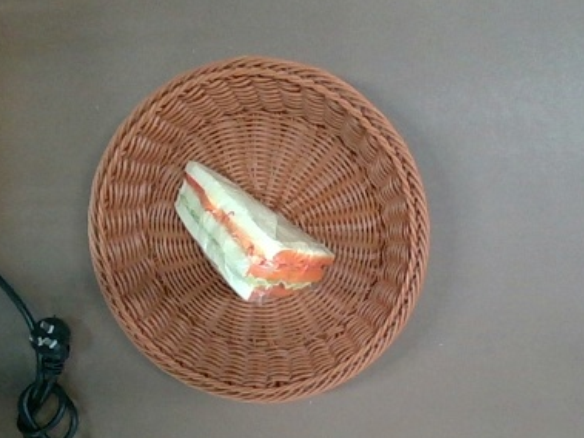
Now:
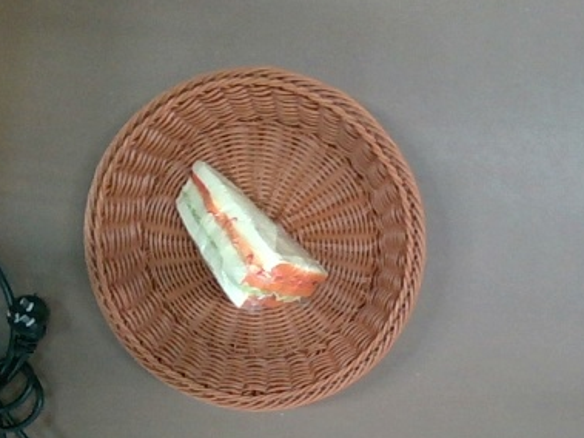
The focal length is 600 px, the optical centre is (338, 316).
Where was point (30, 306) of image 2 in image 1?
[50, 328]
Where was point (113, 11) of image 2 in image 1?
[87, 26]
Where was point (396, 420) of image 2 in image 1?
[425, 393]
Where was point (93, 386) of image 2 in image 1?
[123, 398]
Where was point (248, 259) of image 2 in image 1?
[249, 251]
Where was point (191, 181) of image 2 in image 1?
[186, 182]
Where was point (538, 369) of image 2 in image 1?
[563, 322]
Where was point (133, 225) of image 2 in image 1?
[137, 235]
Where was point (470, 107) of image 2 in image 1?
[456, 65]
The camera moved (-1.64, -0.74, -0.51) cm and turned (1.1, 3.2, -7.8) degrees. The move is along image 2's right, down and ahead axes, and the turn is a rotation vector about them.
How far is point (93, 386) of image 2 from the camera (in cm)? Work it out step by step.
Match in image 1: (123, 398)
Lens distortion: small
Without the rotation = (123, 398) rotated by (-1.1, -3.2, 7.8) degrees = (74, 379)
Parallax in x = 74 - 93 = -19 px
Pixels from centre = 74 - 338 = -264 px
Depth = (focal length * move right - pixels from centre * move ahead) / parallax = (600 * (-1.64) - (-264) * (-0.51)) / (-19) = (-984 - 134.64) / (-19) = -1118.64 / (-19) = 58.9 cm
